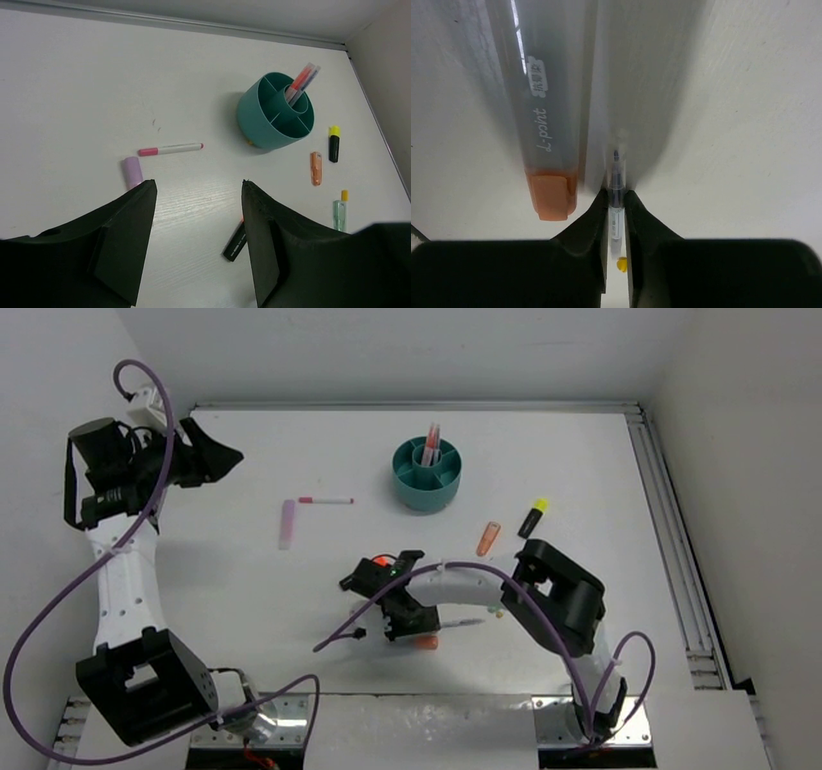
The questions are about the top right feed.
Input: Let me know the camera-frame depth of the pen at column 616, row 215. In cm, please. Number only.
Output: 15.5
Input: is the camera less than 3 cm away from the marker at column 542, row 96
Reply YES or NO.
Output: NO
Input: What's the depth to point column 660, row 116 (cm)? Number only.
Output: 10.2
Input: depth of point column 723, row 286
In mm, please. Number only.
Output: 31
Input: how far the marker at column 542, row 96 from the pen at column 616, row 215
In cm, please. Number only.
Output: 9.7
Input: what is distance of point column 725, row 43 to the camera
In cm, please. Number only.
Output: 7.9
